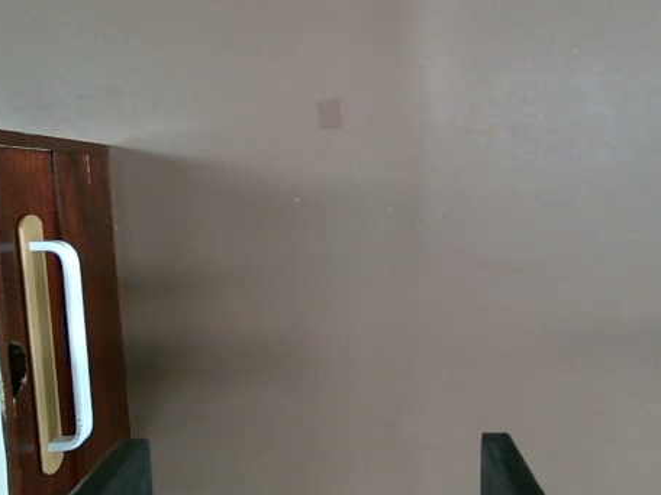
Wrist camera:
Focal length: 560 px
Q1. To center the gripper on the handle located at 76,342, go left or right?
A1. Left.

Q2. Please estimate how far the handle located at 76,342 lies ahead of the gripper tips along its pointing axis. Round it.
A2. ~0.27 m.

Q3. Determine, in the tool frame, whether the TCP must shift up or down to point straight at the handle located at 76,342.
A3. Down.

